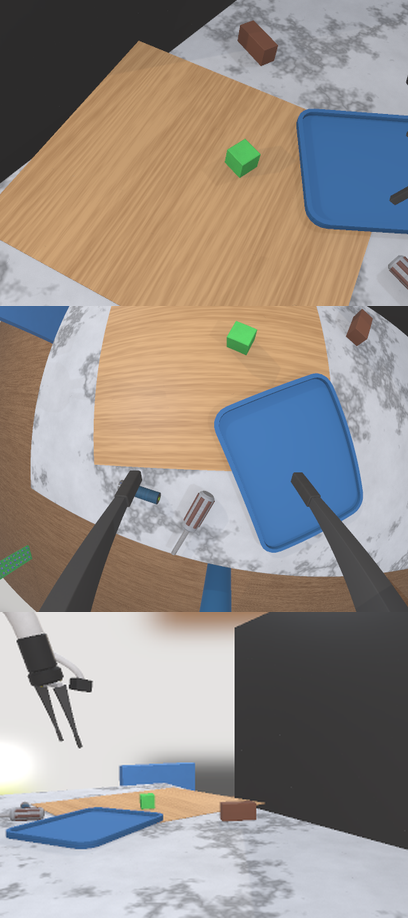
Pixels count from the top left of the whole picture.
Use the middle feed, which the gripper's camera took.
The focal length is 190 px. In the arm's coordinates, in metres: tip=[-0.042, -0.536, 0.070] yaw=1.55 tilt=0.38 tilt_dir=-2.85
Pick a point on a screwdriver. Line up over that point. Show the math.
Screwdriver: pixel (195, 516)
Spot straight below the gripper: (222, 455)
Error right in the picture ≈ -0.032 m
Error up in the picture ≈ -0.082 m
Picture right, in the arm's axes = (cos(yaw), sin(yaw)) = (cos(1.55), sin(1.55)) = (0.021, 1.000)
Picture up, in the arm's axes = (-sin(yaw), cos(yaw)) = (-1.000, 0.021)
Move = error right × picture right + error up × picture up = -0.032 × (0.021, 1.000) + (-0.082) × (-1.000, 0.021) = (0.081, -0.034) m
Target = tip + move = (-0.042, -0.536) + (0.081, -0.034) = (0.039, -0.570) m
Length of the move = √(0.081² + (-0.034)²) = 0.088 m
Lined up before moving (within 0.02 m)? 0.088 ≥ 0.02, so no
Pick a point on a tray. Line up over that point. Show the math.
Tray: pixel (285, 447)
Spot straight below the gripper: (222, 455)
Error right in the picture ≈ 0.087 m
Error up in the picture ≈ 0.013 m
Picture right, in the arm's axes = (cos(yaw), sin(yaw)) = (cos(1.55), sin(1.55)) = (0.021, 1.000)
Picture up, in the arm's axes = (-sin(yaw), cos(yaw)) = (-1.000, 0.021)
Move = error right × picture right + error up × picture up = 0.087 × (0.021, 1.000) + 0.013 × (-1.000, 0.021) = (-0.011, 0.087) m
Target = tip + move = (-0.042, -0.536) + (-0.011, 0.087) = (-0.053, -0.449) m
Length of the move = √((-0.011)² + 0.087²) = 0.088 m
Lined up before moving (within 0.02 m)? 0.088 ≥ 0.02, so no
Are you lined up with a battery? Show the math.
Battery: pixel (146, 494)
Spot straight below the gripper: (222, 455)
Error right in the picture ≈ -0.104 m
Error up in the picture ≈ -0.058 m
Picture right, in the arm's axes = (cos(yaw), sin(yaw)) = (cos(1.55), sin(1.55)) = (0.021, 1.000)
Picture up, in the arm's axes = (-sin(yaw), cos(yaw)) = (-1.000, 0.021)
Move = error right × picture right + error up × picture up = -0.104 × (0.021, 1.000) + (-0.058) × (-1.000, 0.021) = (0.056, -0.105) m
Target = tip + move = (-0.042, -0.536) + (0.056, -0.105) = (0.014, -0.641) m
Length of the move = √(0.056² + (-0.105)²) = 0.119 m
Lined up (within 0.02 m)? 0.119 ≥ 0.02, so no
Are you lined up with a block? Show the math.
Block: pixel (241, 338)
Spot straight below the gripper: (222, 455)
Error right in the picture ≈ 0.023 m
Error up in the picture ≈ 0.154 m
Picture right, in the arm's axes = (cos(yaw), sin(yaw)) = (cos(1.55), sin(1.55)) = (0.021, 1.000)
Picture up, in the arm's axes = (-sin(yaw), cos(yaw)) = (-1.000, 0.021)
Move = error right × picture right + error up × picture up = 0.023 × (0.021, 1.000) + 0.154 × (-1.000, 0.021) = (-0.154, 0.026) m
Target = tip + move = (-0.042, -0.536) + (-0.154, 0.026) = (-0.196, -0.510) m
Length of the move = √((-0.154)² + 0.026²) = 0.156 m
Lined up (within 0.02 m)? 0.156 ≥ 0.02, so no
